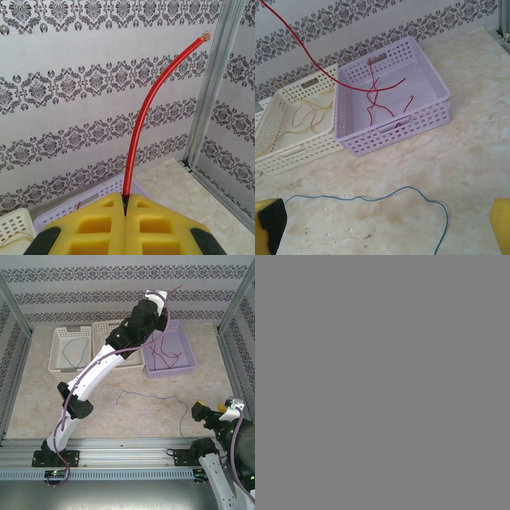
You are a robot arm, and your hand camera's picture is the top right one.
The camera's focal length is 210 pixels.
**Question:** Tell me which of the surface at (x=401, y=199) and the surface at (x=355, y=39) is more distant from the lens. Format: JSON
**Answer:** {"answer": "surface at (x=355, y=39)"}

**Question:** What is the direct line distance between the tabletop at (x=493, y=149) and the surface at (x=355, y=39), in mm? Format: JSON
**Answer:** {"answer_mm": 543}

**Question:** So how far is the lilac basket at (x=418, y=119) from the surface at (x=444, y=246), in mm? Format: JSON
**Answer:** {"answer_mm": 229}

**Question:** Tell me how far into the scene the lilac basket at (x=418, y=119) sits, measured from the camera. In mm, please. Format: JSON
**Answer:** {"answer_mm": 427}

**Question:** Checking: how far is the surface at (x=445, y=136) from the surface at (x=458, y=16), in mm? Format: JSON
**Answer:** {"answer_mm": 430}

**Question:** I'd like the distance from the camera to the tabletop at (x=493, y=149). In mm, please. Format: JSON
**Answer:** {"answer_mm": 376}

